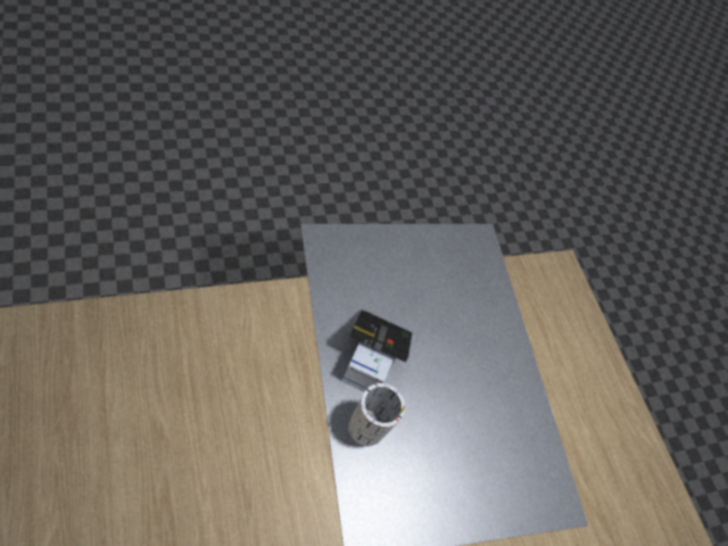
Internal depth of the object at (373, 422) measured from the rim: 90 millimeters
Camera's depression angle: 56 deg
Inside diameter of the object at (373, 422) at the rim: 52 millimeters
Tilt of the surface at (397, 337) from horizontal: 41 deg
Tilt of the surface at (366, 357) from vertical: 90 deg
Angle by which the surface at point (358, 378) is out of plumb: 0 deg
